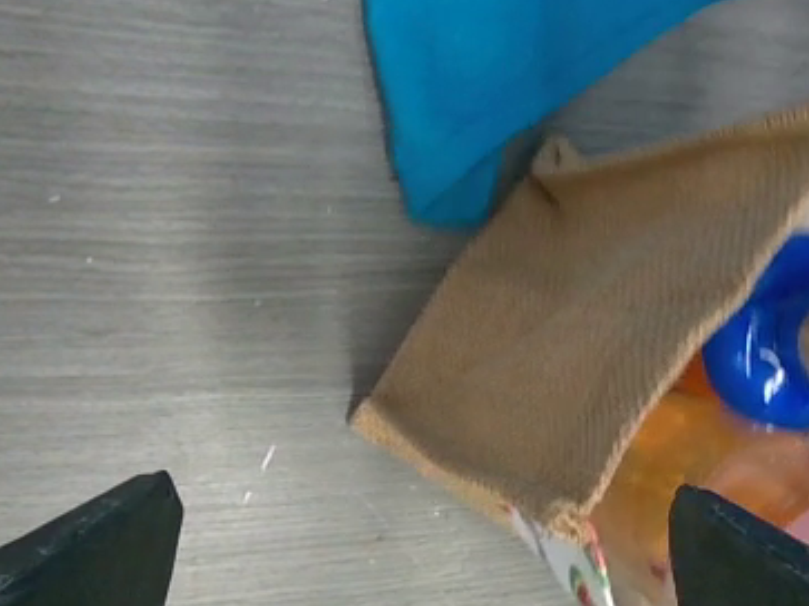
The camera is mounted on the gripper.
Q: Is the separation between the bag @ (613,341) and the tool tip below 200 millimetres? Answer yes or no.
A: yes
